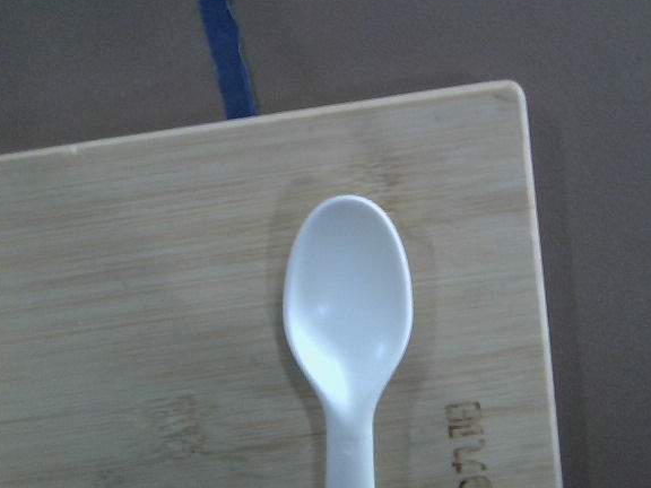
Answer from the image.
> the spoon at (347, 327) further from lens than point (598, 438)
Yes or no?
No
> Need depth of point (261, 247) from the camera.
5.6 in
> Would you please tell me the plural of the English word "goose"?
Geese
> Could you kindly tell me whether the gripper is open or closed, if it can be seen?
No gripper is visible
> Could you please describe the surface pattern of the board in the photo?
Light wood grain with fine streaks
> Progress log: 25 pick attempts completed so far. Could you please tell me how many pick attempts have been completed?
25 pick attempts
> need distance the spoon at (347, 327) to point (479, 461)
2.2 in
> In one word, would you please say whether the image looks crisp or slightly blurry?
Blurry
